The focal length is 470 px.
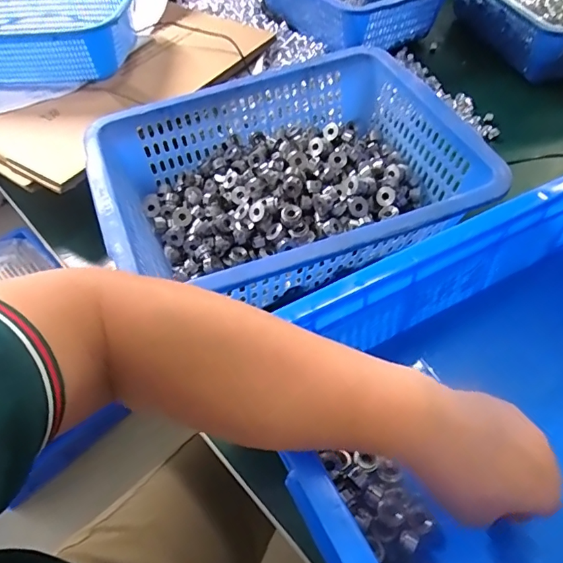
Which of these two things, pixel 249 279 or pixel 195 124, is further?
pixel 195 124

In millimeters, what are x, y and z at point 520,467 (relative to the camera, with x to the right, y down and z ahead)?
(132, 103, 261)

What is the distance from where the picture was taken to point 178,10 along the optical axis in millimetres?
779

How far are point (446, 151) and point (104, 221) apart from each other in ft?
1.127

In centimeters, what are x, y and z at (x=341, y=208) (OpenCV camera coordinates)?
(6.1, -7.4, 48.1)

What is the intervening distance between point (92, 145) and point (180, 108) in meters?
0.108

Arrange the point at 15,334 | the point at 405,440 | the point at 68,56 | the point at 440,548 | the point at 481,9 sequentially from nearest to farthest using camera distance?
the point at 15,334 < the point at 405,440 < the point at 440,548 < the point at 68,56 < the point at 481,9

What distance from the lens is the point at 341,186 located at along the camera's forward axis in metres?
0.498

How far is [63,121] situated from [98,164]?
17.6 cm

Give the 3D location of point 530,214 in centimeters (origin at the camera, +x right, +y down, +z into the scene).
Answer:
(21.5, -5.8, 40.9)

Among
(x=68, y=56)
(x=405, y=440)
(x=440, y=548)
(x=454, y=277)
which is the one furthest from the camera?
(x=68, y=56)

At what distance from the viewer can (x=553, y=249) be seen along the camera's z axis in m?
0.487

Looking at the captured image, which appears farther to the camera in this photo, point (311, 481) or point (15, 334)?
point (311, 481)

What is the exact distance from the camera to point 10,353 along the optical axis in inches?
8.54

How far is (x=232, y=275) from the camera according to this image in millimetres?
372

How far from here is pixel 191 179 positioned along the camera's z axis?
54.9cm

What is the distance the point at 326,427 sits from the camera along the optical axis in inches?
10.13

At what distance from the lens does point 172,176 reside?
1.870ft

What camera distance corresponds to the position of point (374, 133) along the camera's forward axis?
22.18 inches

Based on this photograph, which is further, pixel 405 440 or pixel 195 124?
pixel 195 124

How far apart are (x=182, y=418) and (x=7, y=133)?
0.507 meters

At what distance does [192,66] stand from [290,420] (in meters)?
0.576

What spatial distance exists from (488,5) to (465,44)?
0.078 metres
